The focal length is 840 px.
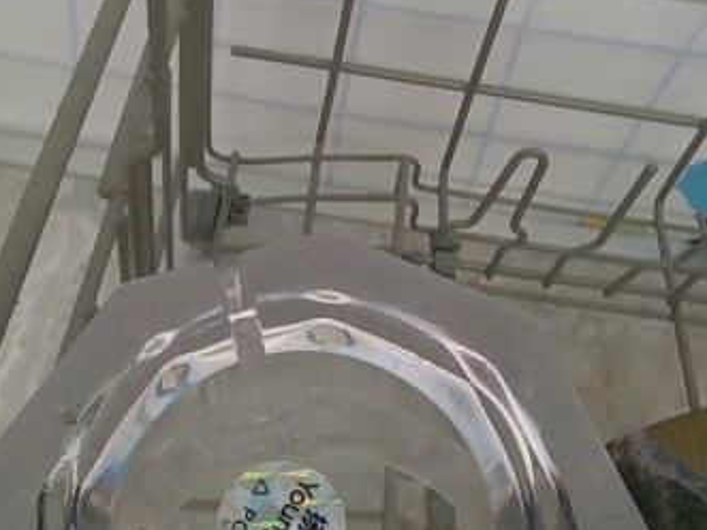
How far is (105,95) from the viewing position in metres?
0.444

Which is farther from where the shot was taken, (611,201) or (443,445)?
(611,201)

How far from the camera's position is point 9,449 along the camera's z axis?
8.3cm

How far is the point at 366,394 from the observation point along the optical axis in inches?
3.76

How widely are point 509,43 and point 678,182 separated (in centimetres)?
13.5

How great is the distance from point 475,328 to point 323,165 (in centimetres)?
36.4

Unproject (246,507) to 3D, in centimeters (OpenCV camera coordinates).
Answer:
(-1.2, 2.7, 9.4)

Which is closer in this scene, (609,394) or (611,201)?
(609,394)

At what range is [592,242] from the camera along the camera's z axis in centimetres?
45.2

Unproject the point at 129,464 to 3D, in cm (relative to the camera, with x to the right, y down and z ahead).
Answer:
(-2.4, 2.1, 8.9)

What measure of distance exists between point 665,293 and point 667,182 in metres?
0.062

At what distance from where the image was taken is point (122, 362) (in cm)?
9.0

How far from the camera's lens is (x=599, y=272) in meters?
0.448

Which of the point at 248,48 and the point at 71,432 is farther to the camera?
the point at 248,48

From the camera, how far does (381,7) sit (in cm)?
38.9

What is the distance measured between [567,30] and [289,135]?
155 mm

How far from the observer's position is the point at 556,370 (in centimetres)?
9.2
